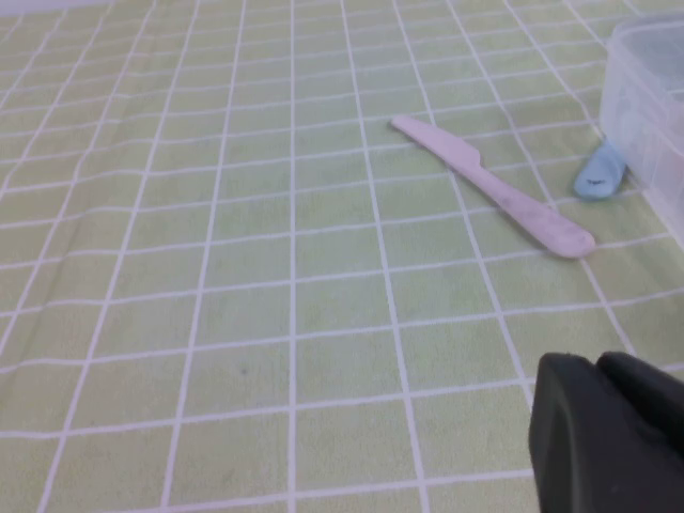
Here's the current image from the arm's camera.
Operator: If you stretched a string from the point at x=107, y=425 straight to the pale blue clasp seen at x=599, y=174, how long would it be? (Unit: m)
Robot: 0.293 m
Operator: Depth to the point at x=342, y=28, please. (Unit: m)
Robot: 0.621 m
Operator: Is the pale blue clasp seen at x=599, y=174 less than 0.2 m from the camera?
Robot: no
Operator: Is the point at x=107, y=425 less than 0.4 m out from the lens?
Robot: yes
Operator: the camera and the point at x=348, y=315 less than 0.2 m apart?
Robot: no
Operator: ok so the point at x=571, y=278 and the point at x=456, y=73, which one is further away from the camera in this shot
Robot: the point at x=456, y=73
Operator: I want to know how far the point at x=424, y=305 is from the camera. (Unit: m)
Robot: 0.323 m
